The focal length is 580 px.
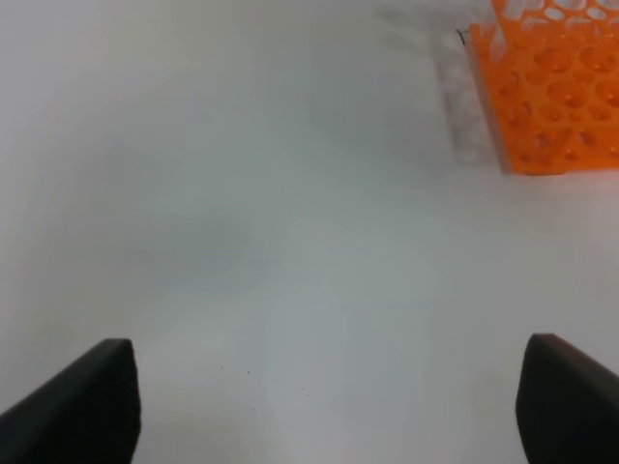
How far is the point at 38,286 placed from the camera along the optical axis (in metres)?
0.373

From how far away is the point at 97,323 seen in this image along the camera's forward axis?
1.177 ft

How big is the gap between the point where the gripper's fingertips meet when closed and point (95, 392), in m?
0.047

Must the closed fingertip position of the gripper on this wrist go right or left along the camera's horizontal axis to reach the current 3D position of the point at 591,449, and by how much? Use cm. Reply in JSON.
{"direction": "right", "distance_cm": 4.2}

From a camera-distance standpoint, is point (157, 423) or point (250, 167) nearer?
point (157, 423)

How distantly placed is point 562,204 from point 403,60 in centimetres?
19.2

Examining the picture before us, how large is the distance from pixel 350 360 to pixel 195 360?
0.300 feet

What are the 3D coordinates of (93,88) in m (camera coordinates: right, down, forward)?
(-0.183, -0.121, 0.488)

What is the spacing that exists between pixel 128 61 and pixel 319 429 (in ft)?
1.174

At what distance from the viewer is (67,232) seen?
0.399 metres

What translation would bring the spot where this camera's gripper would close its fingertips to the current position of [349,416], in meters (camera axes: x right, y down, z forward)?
(0.016, 0.072, 0.207)

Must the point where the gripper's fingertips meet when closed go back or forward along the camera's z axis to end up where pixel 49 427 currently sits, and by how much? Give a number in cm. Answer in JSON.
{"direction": "back", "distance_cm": 3.7}

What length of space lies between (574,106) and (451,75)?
0.128m

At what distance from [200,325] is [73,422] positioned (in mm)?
270

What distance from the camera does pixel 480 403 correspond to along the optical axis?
33.9 centimetres

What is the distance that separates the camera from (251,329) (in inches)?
14.18

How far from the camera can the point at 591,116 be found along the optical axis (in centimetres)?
40.7

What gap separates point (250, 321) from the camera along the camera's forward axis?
0.363m

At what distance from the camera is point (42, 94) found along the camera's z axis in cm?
48.3

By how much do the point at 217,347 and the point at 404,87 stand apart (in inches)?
11.03

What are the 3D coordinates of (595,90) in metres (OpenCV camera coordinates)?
(0.197, -0.102, 0.415)

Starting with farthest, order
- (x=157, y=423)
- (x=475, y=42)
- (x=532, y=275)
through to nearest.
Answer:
(x=475, y=42)
(x=532, y=275)
(x=157, y=423)

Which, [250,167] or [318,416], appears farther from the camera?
[250,167]

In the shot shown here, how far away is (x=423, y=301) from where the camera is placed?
14.86 inches

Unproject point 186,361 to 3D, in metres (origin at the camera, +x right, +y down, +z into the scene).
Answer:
(-0.076, 0.074, 0.346)

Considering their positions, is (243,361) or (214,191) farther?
(214,191)

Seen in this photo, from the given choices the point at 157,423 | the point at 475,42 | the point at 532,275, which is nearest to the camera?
the point at 157,423
